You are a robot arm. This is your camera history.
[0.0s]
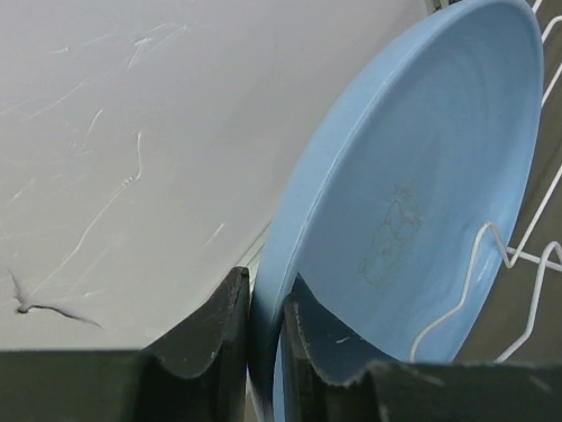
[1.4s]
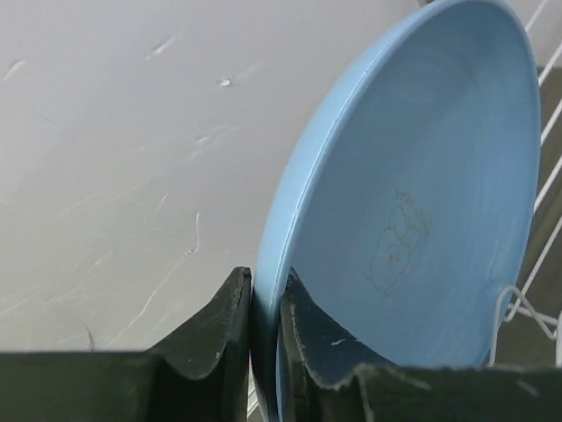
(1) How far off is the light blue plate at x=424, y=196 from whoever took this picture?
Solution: Approx. 20.5 cm.
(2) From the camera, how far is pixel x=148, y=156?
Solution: Approx. 35.0 cm.
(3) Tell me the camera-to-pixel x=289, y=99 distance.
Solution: Approx. 39.7 cm.
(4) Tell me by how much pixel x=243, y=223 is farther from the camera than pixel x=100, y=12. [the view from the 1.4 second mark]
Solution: Approx. 11.0 cm.
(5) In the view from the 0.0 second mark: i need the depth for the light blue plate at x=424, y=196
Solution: Approx. 20.3 cm.
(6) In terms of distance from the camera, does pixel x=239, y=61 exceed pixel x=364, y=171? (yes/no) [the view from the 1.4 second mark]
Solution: Yes.
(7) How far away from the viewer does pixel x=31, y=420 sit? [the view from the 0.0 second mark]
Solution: Approx. 3.0 cm.
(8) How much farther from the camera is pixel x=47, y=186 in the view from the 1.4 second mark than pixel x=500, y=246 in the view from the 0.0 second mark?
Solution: 7.0 cm.
